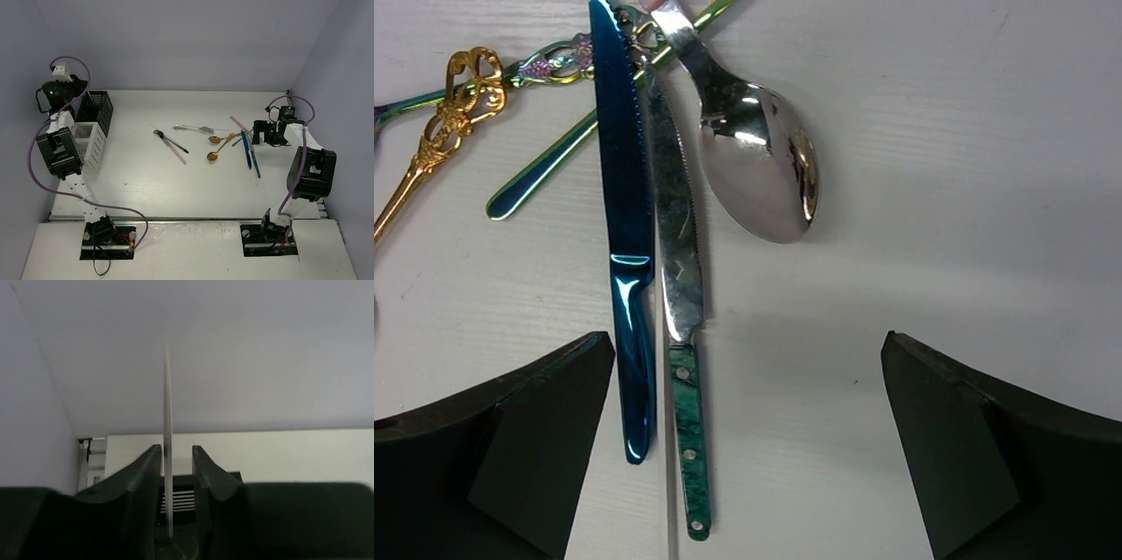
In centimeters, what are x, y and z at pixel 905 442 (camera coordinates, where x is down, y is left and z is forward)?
(4.6, -4.5, 12.8)

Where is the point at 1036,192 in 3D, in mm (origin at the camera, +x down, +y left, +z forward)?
(-32, -109, 170)

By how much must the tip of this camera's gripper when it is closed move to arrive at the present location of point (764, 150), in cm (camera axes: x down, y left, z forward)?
(-6.4, -0.7, 0.9)

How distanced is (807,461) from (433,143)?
0.223 meters

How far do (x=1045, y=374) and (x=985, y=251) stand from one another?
0.204ft

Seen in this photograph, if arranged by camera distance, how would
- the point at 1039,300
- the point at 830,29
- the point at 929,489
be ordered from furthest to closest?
the point at 1039,300, the point at 830,29, the point at 929,489

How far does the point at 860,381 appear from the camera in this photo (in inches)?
8.14

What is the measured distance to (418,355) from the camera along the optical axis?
23.9 centimetres

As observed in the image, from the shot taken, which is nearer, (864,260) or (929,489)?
(929,489)

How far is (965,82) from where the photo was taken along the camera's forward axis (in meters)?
0.162

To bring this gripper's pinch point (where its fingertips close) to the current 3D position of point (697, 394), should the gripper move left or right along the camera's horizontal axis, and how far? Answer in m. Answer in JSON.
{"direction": "left", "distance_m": 0.022}

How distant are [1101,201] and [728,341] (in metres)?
0.156

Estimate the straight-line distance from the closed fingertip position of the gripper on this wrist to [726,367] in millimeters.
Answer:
69

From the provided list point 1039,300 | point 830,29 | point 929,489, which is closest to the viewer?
point 929,489

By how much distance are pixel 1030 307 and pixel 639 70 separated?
181 mm

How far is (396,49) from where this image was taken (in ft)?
0.618

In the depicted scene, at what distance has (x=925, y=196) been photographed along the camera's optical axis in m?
0.177

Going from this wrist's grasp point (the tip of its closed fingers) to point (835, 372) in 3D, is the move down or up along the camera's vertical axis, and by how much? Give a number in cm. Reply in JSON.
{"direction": "down", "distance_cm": 2.1}

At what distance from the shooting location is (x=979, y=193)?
0.569ft

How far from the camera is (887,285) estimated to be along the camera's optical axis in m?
0.191

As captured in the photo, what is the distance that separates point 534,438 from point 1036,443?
9.4cm

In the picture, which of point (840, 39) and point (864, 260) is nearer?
point (840, 39)

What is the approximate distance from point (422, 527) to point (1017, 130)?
0.648 feet

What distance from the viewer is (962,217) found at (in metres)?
0.177

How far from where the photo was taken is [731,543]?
25.0cm

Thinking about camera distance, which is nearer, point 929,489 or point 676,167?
point 929,489

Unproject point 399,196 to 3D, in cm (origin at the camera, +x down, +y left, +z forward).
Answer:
(-3.7, 15.8, 20.8)
